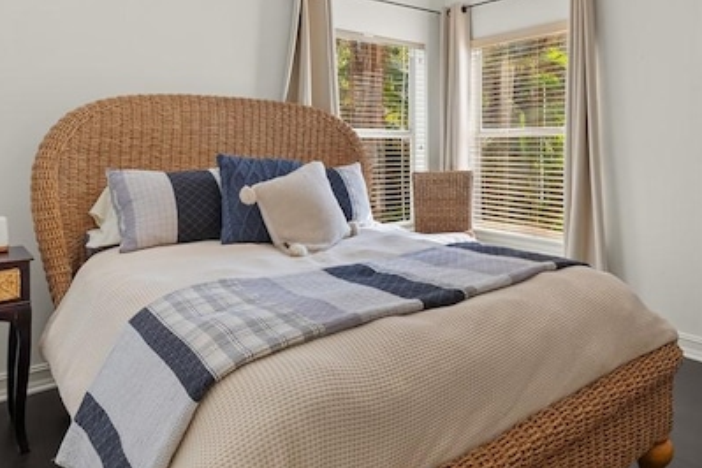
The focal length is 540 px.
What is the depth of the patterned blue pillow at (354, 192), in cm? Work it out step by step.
Edges: (346, 164), (368, 225)
Physical size ≈ 36.1 cm
Size in the image = √((368 − 346)² + (225 − 164)²) = 65 px
Depth = focal length × physical size / size in the image = 540 × 36.1 / 65 = 299.9 cm
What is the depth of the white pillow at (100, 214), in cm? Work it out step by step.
Edges: (106, 185), (116, 246)
Physical size ≈ 28.5 cm
Size in the image = √((116 − 106)² + (246 − 185)²) = 62 px
Depth = focal length × physical size / size in the image = 540 × 28.5 / 62 = 248.2 cm
